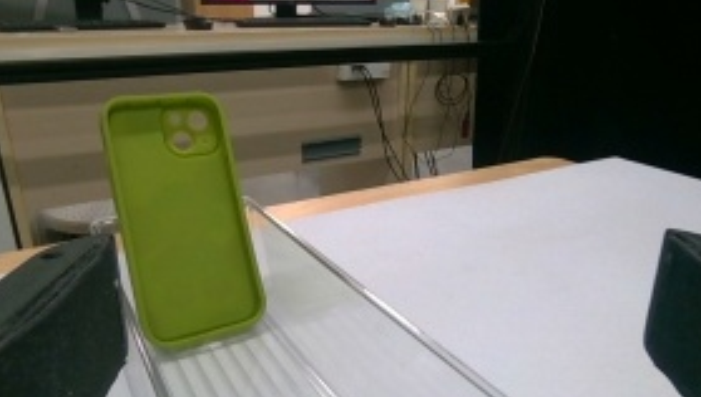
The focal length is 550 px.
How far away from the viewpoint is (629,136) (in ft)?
4.75

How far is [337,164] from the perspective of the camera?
176.8 cm

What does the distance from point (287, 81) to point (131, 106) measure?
1288 mm

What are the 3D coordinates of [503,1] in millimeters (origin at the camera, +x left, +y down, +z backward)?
(-426, -551, -1558)

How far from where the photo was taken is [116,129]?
0.33 m

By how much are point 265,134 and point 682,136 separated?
1.08m

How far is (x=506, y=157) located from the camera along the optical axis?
1640 millimetres

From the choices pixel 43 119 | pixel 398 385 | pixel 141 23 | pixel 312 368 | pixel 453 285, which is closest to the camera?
pixel 398 385

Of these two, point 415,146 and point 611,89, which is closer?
point 611,89

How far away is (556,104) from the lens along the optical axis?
5.304 feet

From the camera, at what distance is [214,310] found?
329 mm

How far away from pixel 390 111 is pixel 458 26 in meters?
0.38

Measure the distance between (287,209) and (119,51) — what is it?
3.123 ft

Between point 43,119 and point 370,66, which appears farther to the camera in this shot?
point 370,66

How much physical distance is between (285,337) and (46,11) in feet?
6.45

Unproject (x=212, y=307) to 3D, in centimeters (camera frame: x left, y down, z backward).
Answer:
(8.5, 6.7, -32.9)

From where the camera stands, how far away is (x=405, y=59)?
138.4 cm

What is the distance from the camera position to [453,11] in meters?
1.89

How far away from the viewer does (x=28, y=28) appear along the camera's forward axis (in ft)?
4.58

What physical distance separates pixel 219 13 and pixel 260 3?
160 mm

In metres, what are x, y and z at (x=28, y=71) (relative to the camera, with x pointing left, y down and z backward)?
(0.592, -0.233, -0.980)

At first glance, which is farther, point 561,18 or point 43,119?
point 561,18

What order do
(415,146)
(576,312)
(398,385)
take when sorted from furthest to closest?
(415,146) → (576,312) → (398,385)
